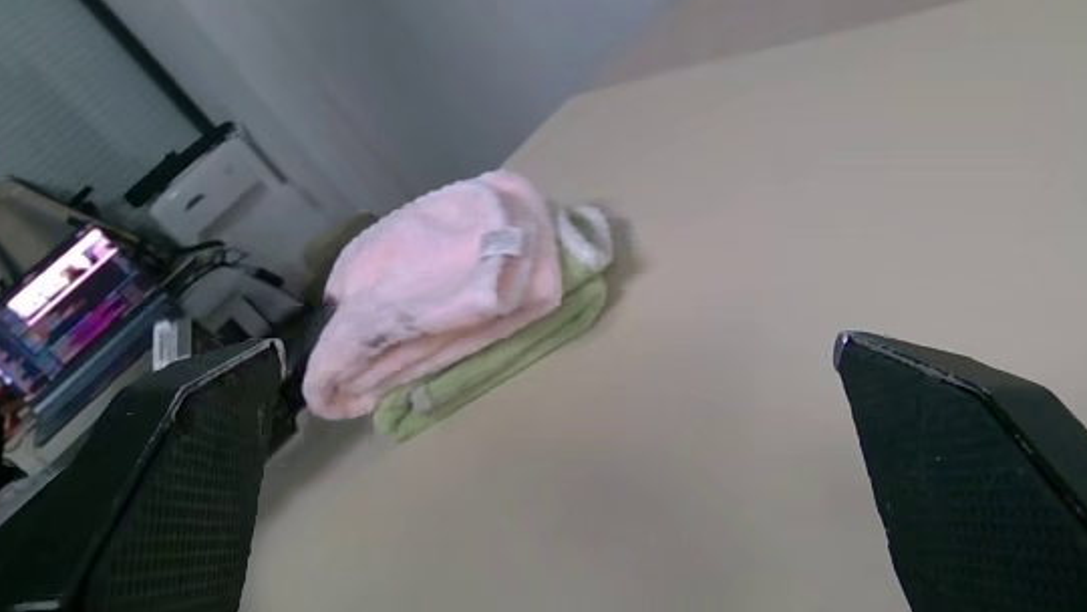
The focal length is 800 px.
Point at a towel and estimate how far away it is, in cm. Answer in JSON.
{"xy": [409, 411], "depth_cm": 49.1}
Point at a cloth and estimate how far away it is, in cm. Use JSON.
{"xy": [459, 266], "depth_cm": 45.3}
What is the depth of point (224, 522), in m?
0.079
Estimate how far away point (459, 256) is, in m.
0.460
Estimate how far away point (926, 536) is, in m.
0.082
